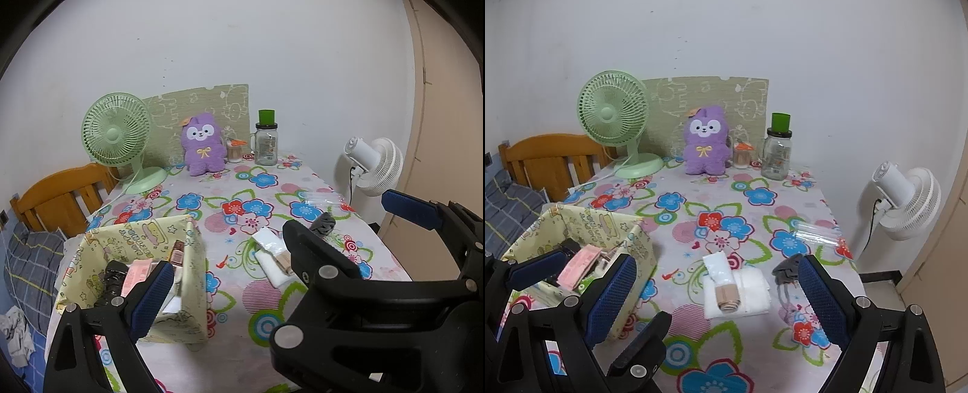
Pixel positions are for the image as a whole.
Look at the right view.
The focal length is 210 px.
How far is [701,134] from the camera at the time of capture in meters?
0.595

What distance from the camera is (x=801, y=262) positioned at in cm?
11.0

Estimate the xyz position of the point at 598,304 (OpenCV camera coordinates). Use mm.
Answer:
(-50, 42, 64)

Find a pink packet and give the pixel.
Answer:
[580,266]

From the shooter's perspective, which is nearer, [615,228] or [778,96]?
[615,228]

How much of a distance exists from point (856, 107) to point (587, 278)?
2.802 ft

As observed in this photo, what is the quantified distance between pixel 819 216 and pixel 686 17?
2.301 ft

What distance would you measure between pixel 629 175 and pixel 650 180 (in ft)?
0.253

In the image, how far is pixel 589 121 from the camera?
0.465 metres

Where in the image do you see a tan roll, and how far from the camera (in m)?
(727, 296), 0.239 m

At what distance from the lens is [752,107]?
25.42 inches

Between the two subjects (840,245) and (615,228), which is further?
(840,245)

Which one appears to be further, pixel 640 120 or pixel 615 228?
pixel 640 120

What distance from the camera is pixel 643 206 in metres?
0.471

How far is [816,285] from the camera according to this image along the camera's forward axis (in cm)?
9.0

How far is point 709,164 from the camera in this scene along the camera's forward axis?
0.602 metres

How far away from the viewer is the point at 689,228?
41.2 centimetres

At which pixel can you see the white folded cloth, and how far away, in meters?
[753, 293], 0.266 meters

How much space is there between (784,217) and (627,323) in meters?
0.364

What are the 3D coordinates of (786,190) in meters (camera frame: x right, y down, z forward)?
(0.158, -0.015, 0.553)
